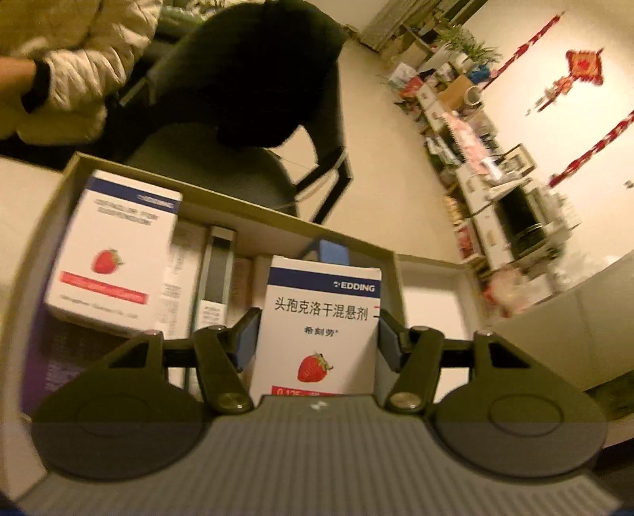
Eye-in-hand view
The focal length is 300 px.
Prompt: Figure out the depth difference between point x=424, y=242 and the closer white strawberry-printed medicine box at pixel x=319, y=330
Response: 69.6 inches.

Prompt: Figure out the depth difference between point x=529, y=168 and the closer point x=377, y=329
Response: 65.3 inches.

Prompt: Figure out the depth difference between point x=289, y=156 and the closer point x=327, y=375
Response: 58.4 inches.

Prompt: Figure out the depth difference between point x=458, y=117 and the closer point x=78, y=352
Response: 94.9 inches.

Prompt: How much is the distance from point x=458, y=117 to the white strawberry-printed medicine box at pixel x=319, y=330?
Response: 120.5 inches.

